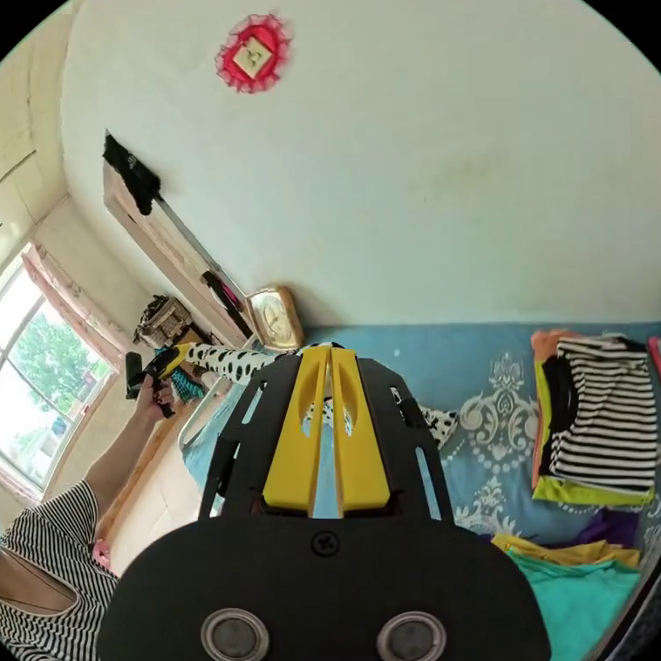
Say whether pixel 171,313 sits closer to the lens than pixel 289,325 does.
no
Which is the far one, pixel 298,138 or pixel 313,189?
pixel 313,189
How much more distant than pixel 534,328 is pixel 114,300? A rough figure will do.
about 162cm
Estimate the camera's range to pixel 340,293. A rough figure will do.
about 95cm
